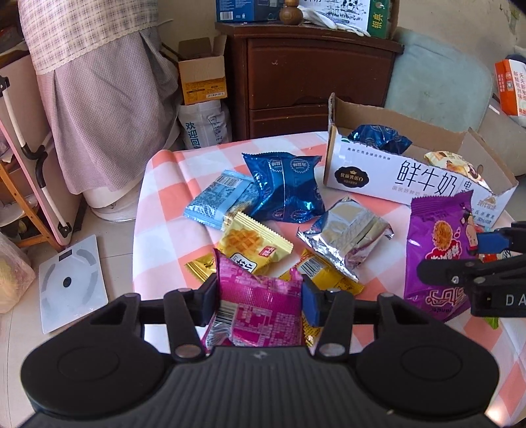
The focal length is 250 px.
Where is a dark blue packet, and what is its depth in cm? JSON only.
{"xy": [282, 187], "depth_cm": 23.6}
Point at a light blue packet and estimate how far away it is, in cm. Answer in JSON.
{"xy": [221, 199], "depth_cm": 26.4}
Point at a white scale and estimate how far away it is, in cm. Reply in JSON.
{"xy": [70, 283], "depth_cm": 51.8}
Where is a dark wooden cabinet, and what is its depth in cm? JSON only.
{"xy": [313, 78], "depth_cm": 53.6}
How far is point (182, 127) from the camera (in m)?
0.696
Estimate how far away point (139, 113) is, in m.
0.510
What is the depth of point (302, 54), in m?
0.478
